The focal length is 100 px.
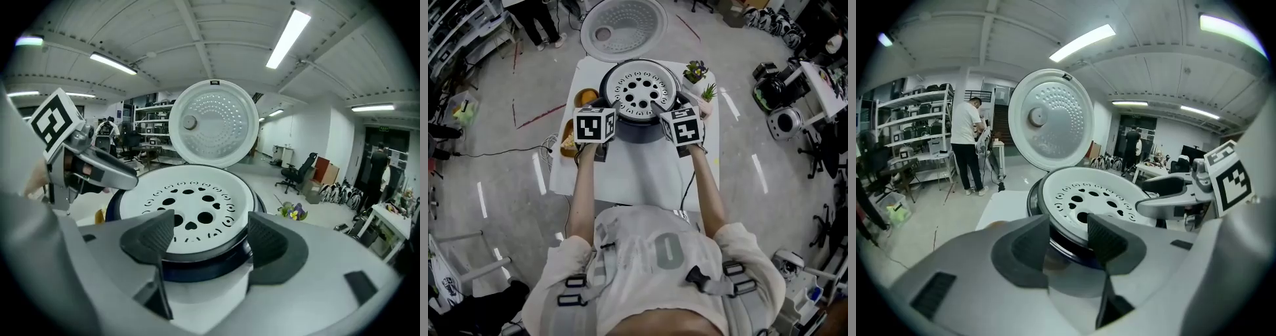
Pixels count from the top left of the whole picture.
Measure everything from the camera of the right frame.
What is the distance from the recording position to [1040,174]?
252.1cm

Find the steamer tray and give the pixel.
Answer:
(1092, 197)

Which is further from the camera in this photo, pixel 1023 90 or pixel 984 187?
pixel 984 187

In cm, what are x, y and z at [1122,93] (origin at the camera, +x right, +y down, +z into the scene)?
(186.1, -258.0, 274.3)

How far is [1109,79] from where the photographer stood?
84.45 inches

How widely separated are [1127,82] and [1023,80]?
3384mm

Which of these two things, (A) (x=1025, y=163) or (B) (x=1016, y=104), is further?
(A) (x=1025, y=163)

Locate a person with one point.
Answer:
(963, 144)

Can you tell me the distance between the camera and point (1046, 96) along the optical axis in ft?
0.667

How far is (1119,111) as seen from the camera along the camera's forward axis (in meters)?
4.048

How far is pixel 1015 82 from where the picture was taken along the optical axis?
14.808ft

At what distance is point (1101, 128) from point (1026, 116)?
3.942m

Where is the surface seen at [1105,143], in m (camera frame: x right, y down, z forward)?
(1.621, -1.052, 4.140)

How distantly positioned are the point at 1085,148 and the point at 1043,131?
0.518 feet

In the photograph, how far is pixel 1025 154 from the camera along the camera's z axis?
0.195 meters

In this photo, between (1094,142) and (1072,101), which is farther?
(1094,142)

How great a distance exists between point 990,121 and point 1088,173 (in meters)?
5.268

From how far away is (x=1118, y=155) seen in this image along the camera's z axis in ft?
15.954

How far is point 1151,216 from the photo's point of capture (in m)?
0.113
